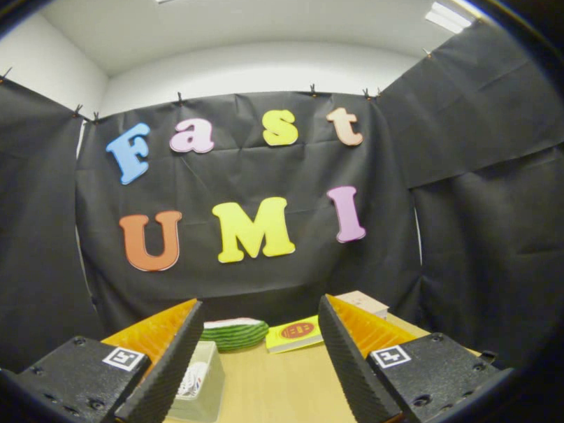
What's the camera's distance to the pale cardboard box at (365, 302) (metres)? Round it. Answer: About 0.83 metres.
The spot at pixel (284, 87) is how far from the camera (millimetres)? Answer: The camera is 1467 millimetres from the spot at pixel (284, 87).
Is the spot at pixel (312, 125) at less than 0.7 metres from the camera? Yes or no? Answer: no
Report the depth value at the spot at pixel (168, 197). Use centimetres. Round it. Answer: It's 109 centimetres away.
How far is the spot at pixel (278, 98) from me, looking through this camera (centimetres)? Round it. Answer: Depth: 137 centimetres.
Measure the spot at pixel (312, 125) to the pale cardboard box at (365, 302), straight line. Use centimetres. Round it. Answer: About 117 centimetres apart.
